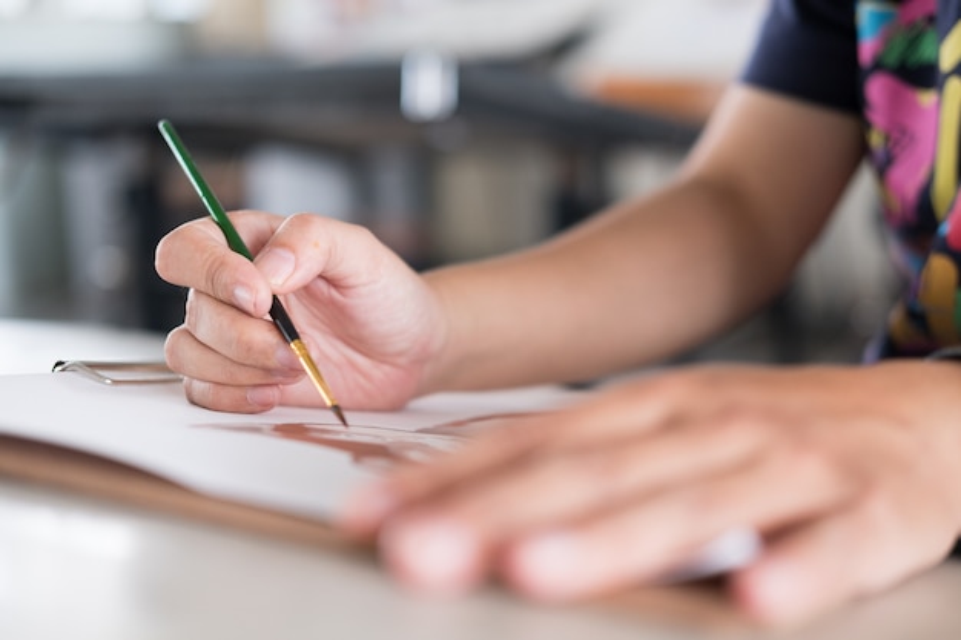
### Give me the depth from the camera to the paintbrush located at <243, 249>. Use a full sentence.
The distance from the camera to the paintbrush located at <243, 249> is 0.714m.

